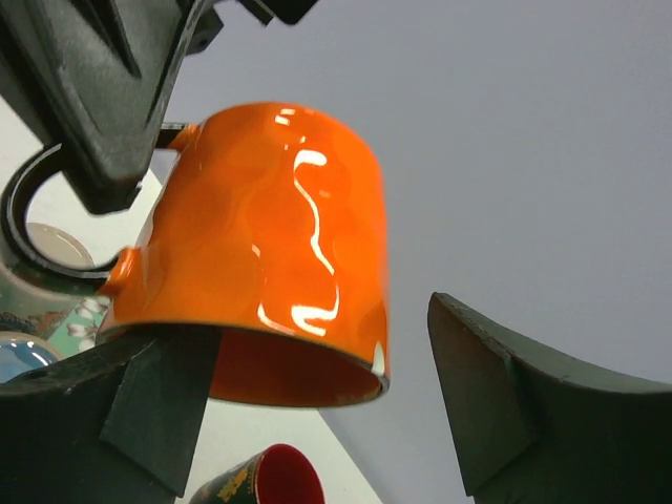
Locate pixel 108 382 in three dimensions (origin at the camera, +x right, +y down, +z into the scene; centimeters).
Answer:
(-4.0, 2.4, 7.3)

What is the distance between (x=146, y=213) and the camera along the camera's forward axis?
66.8 cm

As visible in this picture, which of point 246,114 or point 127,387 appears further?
point 246,114

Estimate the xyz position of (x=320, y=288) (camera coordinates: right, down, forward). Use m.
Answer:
(-0.003, 0.010, 0.105)

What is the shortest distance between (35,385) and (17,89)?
0.097m

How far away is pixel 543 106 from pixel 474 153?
10.5cm

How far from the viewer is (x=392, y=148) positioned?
62.8 centimetres

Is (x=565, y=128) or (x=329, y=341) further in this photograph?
(x=565, y=128)

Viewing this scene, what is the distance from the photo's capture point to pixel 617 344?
22.54 inches

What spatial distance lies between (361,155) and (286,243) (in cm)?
4.7

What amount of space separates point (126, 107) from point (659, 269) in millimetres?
648

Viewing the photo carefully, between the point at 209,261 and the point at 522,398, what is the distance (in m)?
0.076

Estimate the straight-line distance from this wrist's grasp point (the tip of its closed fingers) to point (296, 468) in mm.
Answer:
393

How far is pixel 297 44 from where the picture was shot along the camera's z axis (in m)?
0.647

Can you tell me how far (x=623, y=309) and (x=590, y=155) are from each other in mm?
215

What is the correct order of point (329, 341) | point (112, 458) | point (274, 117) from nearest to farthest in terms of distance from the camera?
1. point (112, 458)
2. point (329, 341)
3. point (274, 117)

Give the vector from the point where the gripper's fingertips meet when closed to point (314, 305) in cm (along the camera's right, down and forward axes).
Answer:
(-0.2, -0.5, -4.7)

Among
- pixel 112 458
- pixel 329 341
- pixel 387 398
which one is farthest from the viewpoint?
pixel 387 398

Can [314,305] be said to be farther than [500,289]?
No

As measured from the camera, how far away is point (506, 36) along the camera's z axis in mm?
548

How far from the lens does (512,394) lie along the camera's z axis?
82mm

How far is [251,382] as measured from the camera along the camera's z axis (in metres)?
0.169

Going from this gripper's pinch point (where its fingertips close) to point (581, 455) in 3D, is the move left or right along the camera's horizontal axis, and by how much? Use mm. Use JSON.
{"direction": "right", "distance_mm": 40}

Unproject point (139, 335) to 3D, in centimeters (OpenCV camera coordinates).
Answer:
(-4.7, 2.1, 10.0)

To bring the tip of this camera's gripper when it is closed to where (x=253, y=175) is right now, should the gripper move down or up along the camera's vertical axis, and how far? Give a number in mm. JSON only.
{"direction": "up", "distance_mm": 39}

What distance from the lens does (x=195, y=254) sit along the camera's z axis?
0.105 m

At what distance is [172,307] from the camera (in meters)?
0.099
